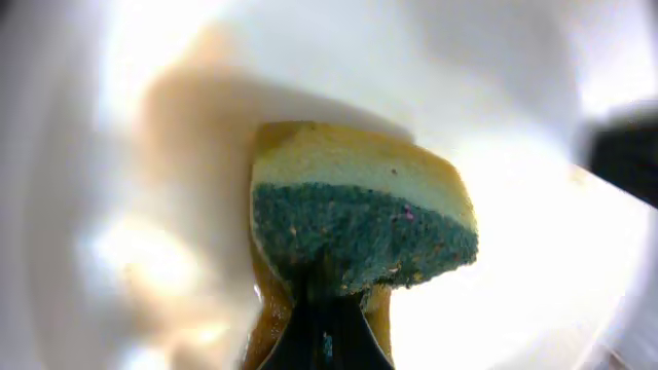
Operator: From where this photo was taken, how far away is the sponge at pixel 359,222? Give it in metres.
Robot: Approximately 0.083 m
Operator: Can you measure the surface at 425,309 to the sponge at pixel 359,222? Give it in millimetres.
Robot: Approximately 58 mm
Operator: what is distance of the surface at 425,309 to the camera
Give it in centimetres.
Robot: Approximately 12.0 cm
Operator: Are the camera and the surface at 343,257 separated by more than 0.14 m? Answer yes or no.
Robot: No
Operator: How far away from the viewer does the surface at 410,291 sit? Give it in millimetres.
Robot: Approximately 116 mm
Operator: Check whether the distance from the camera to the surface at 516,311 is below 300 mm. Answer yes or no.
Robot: Yes
